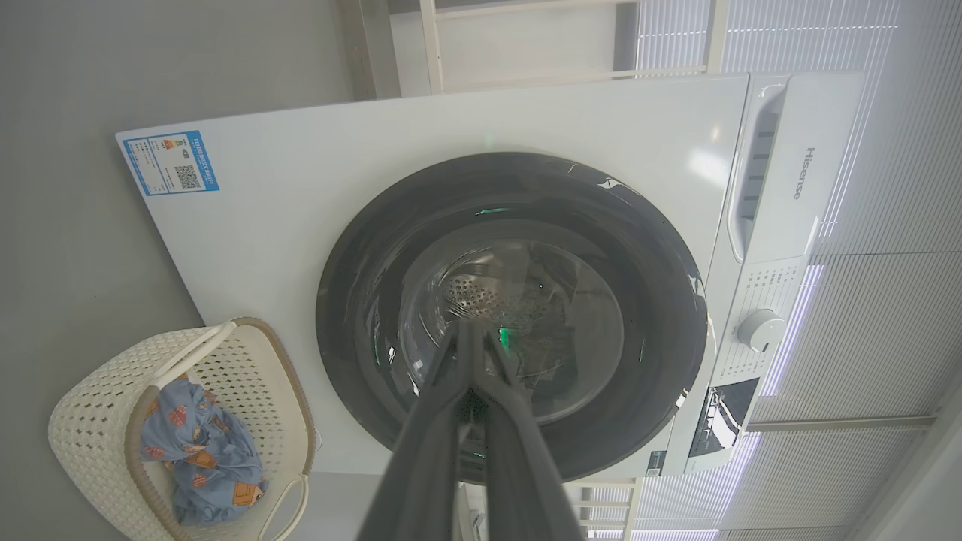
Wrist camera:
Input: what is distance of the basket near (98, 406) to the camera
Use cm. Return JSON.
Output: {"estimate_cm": 34.0}
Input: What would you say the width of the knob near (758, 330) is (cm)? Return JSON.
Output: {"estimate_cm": 5.1}
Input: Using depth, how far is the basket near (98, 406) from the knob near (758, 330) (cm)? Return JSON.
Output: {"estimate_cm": 73.8}
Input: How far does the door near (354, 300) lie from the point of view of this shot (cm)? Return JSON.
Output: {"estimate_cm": 44.7}
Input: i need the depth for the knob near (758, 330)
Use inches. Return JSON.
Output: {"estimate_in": 18.1}
